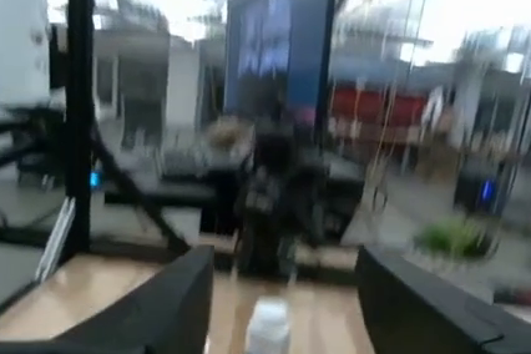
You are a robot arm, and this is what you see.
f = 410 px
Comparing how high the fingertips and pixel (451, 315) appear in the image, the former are higher.
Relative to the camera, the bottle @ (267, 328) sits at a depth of 47.4 cm.
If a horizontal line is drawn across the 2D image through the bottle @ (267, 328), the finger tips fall above it.
